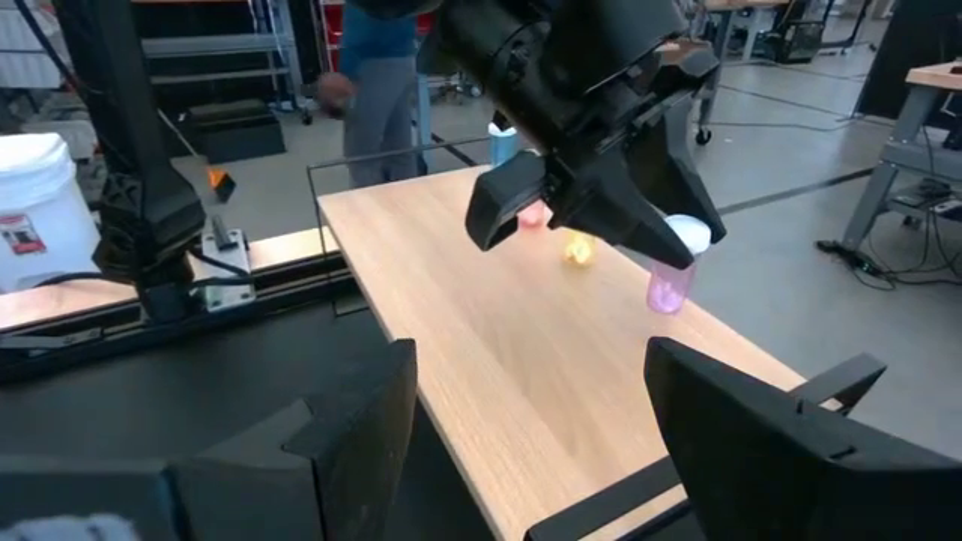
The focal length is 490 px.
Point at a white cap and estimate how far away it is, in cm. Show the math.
Location: (689, 227)
Edges: (679, 215), (707, 248)
Apparent size = sqrt((707 - 679)^2 + (248 - 215)^2) = 43 px
Physical size ≈ 2.4 cm
Distance = focal length * physical size / apparent size = 490 * 2.4 / 43 = 27.3 cm
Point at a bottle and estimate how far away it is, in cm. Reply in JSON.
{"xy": [669, 284], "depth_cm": 28.9}
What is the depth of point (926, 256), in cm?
231.8
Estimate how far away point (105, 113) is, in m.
0.402
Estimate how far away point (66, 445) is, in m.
0.403
